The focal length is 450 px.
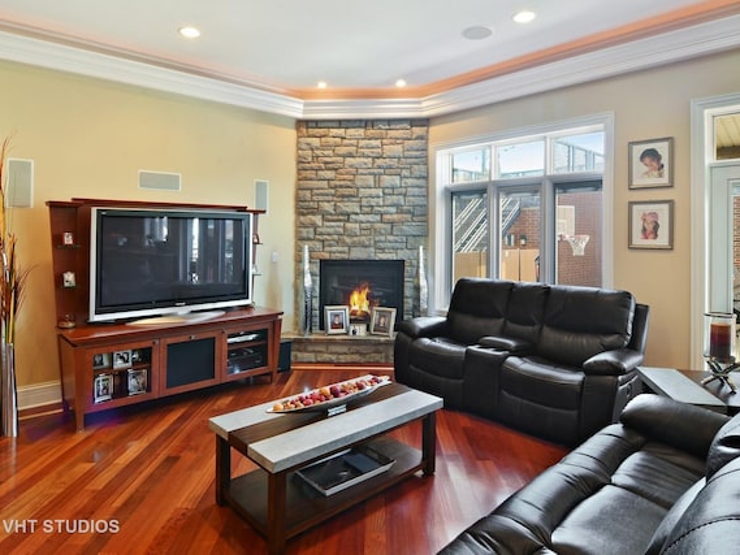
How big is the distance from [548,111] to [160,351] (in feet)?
13.4

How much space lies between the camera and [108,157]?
12.8 ft

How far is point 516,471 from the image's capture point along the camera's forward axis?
2759mm

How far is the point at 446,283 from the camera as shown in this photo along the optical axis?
5374mm

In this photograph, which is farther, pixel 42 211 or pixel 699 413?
pixel 42 211

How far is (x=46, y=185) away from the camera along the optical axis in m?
3.60

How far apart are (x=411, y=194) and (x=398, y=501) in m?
3.53

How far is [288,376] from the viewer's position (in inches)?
181

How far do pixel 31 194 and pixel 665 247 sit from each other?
5094mm

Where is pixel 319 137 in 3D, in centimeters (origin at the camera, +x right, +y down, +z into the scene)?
(-58, -160, 516)

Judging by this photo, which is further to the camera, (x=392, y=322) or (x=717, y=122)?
(x=392, y=322)

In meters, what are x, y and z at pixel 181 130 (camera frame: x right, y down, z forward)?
(-1.83, -1.42, 4.33)

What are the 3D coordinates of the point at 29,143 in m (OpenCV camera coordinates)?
(-2.70, -1.06, 3.51)

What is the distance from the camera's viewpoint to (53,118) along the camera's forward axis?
3.62 meters

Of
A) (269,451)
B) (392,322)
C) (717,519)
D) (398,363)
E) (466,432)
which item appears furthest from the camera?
(392,322)

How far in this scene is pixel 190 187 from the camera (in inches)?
174

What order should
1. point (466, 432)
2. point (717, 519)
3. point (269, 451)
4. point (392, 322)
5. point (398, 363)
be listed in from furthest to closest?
point (392, 322)
point (398, 363)
point (466, 432)
point (269, 451)
point (717, 519)

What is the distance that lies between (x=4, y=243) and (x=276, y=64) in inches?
107

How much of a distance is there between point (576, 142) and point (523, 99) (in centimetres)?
66

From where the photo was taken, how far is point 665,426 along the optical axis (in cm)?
213

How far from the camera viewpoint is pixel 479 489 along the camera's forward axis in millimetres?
2551

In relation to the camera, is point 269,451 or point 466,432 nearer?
point 269,451

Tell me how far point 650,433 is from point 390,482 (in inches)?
51.0
